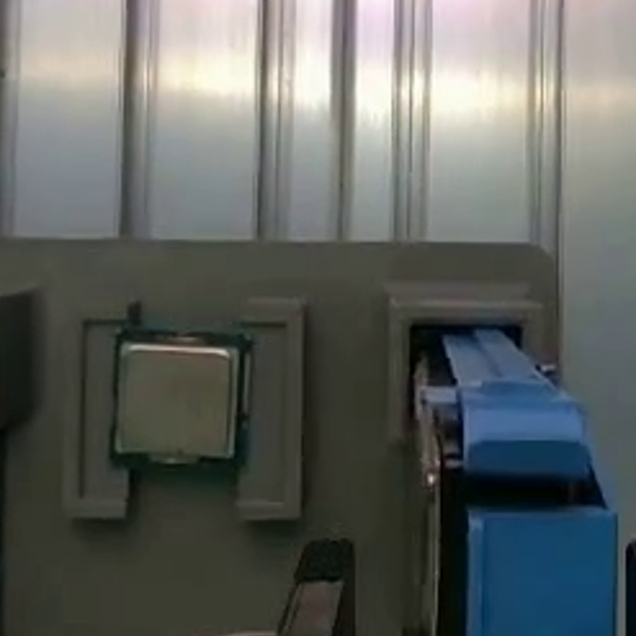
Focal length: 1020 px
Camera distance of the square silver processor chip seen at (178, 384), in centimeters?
27.5
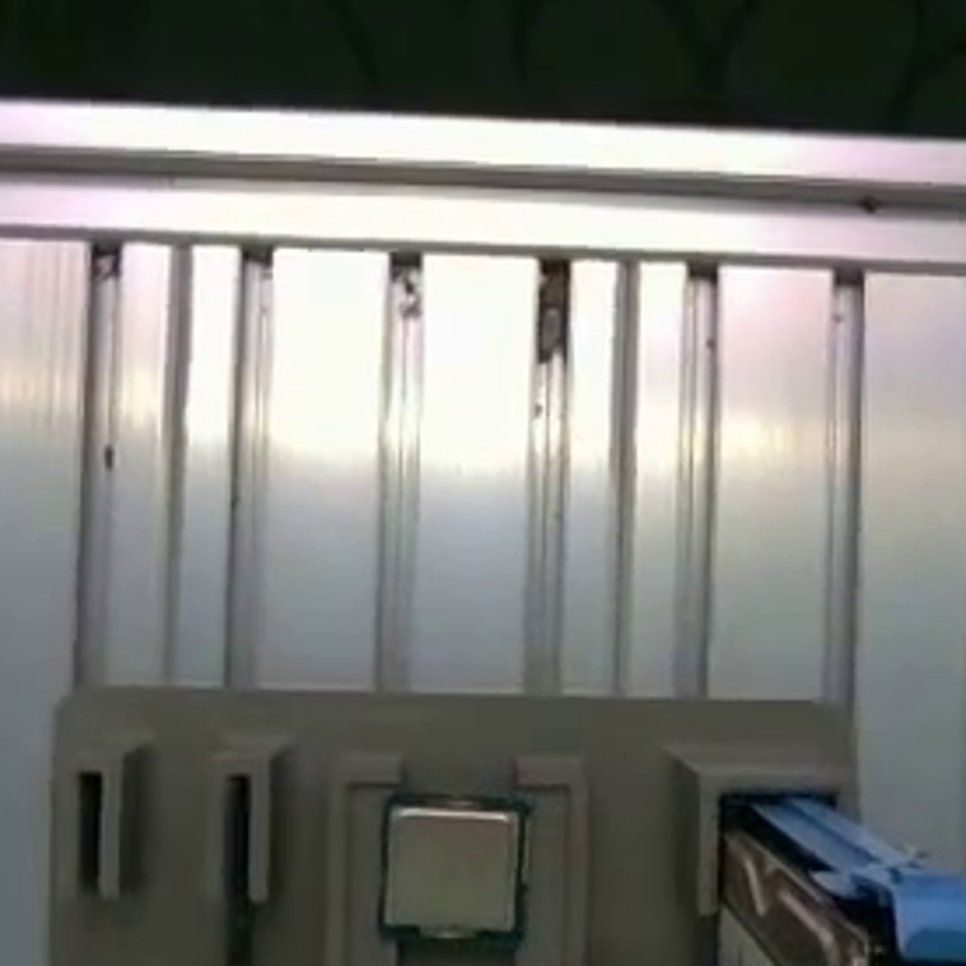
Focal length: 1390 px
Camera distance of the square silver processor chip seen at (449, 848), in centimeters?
34.7
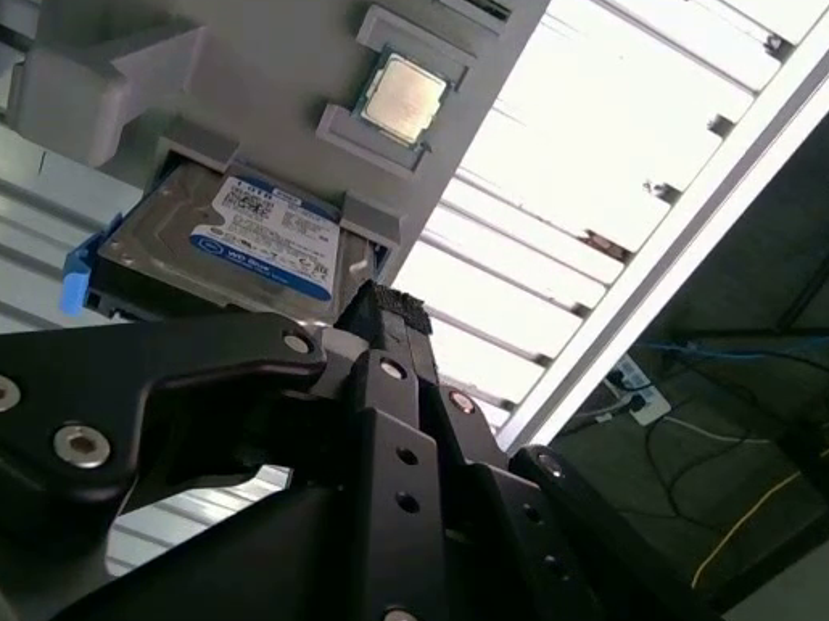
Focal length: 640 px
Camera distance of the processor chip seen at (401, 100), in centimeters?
30.6
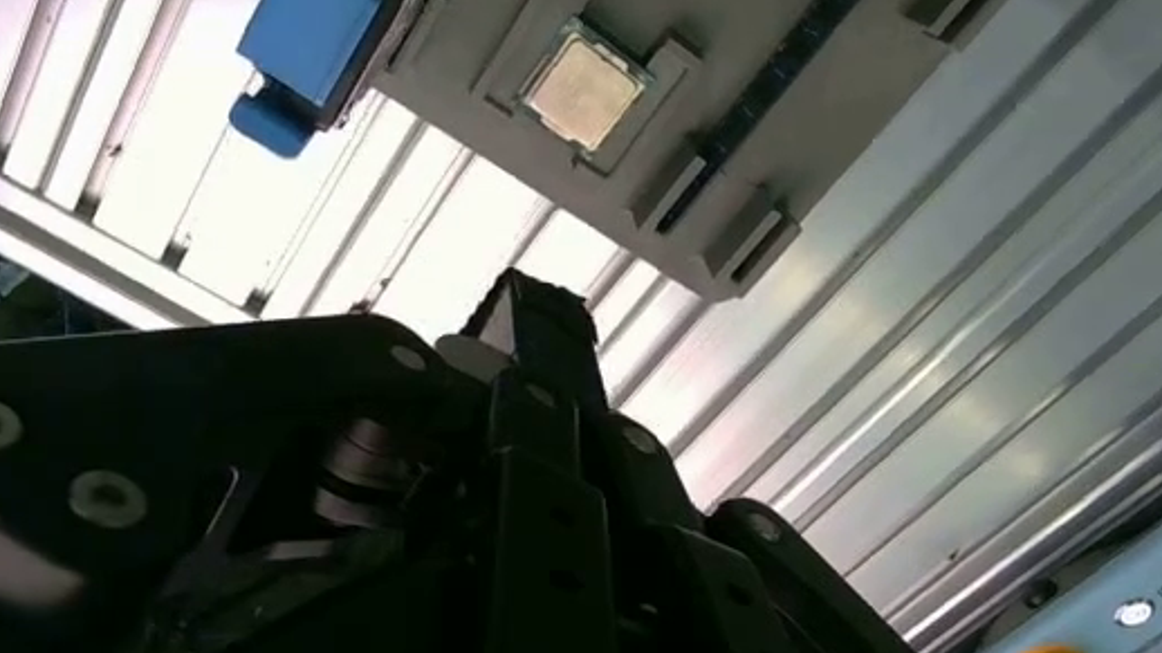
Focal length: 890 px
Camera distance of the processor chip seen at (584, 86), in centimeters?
31.7
